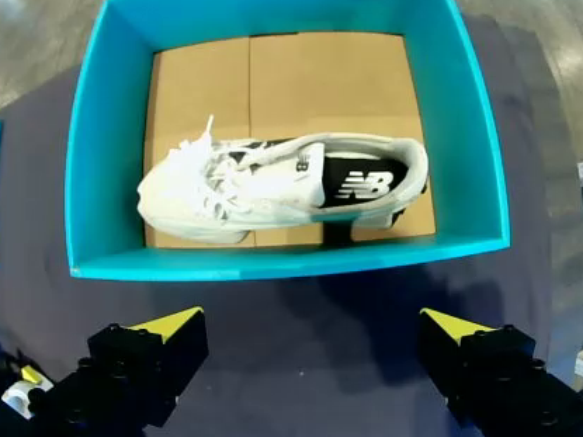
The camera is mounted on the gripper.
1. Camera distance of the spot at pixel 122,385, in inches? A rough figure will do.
Maybe 2 inches.
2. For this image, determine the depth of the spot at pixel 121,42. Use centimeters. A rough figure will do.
Maybe 26 centimeters.
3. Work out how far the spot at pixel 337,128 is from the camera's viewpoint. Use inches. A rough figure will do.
Somewhere near 13 inches.
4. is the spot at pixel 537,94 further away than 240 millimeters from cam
yes
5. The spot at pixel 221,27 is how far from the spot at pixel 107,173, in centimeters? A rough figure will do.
Somewhere around 23 centimeters.
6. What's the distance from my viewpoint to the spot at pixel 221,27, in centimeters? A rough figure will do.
It's about 31 centimeters away.
